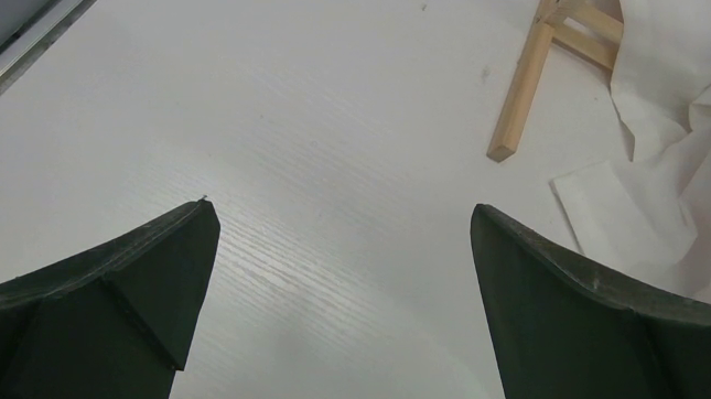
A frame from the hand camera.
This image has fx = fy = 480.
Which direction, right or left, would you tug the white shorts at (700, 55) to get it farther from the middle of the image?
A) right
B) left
A) right
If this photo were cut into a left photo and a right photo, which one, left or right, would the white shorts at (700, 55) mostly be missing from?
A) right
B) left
B) left
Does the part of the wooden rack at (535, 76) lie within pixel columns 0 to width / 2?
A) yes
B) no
B) no
